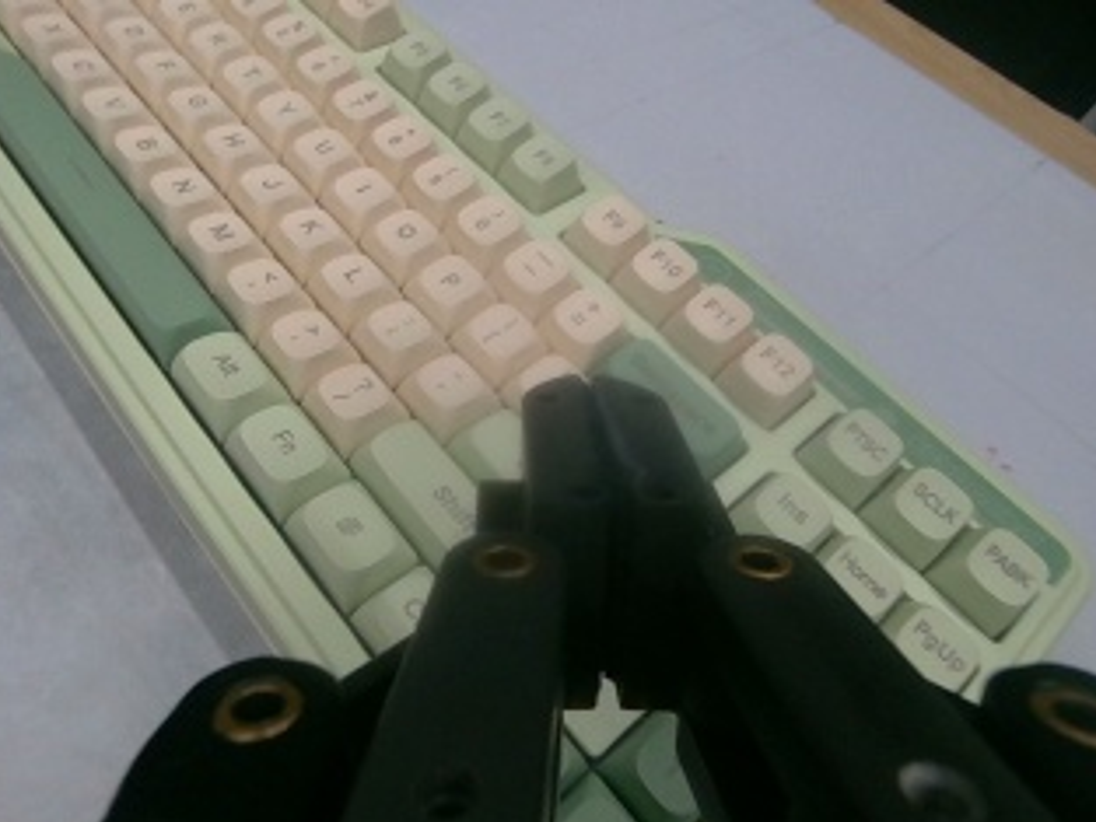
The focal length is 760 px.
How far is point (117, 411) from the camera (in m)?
0.171
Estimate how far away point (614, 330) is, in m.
0.182
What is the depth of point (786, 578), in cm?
6.9
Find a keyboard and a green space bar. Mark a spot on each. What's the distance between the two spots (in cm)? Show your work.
Keyboard: at (327, 253), depth: about 18.7 cm
Green space bar: at (145, 278), depth: about 17.4 cm
Offset across the image: about 3.9 cm
Depth offset = 18.7 - 17.4 = 1.3 cm
Straight-line distance = sqrt(offset across the image^2 + depth offset^2) = sqrt(3.9^2 + 1.3^2) = 4.1 cm
